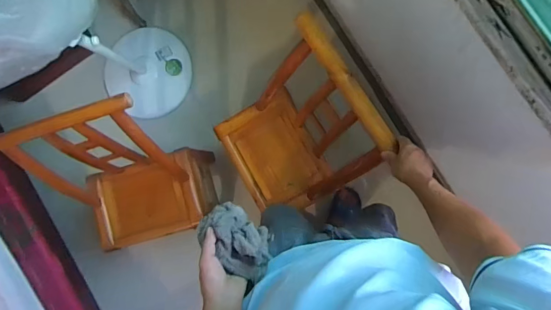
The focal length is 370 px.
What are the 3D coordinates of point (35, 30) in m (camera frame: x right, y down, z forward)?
(-0.446, -0.232, 0.691)

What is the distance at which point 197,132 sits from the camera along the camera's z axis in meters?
1.539

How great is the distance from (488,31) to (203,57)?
3.796ft

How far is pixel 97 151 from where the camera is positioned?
1.028 metres

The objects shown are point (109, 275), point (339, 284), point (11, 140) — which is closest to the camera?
point (339, 284)

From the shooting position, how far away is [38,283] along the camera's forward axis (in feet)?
3.938

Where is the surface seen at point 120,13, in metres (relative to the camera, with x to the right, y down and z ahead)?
(-0.631, -0.575, 1.506)

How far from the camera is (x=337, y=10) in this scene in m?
1.242

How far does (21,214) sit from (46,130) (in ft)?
1.597

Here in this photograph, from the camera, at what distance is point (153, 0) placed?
61.92 inches

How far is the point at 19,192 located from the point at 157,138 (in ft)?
1.648

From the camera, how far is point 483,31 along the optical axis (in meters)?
0.587

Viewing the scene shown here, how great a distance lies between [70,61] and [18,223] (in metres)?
0.700

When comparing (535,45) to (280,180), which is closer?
(535,45)

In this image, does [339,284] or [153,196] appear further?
[153,196]

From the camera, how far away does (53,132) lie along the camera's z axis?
2.946 feet

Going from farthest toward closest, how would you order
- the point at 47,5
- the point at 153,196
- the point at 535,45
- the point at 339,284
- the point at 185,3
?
the point at 185,3
the point at 153,196
the point at 47,5
the point at 535,45
the point at 339,284

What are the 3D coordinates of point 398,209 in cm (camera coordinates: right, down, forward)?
(41.9, 18.5, 126.7)

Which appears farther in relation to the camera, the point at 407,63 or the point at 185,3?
the point at 185,3

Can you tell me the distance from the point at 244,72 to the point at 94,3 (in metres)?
0.775

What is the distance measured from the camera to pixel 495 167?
41.12 inches

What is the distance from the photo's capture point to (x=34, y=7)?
63.6 centimetres

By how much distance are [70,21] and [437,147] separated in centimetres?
105.7
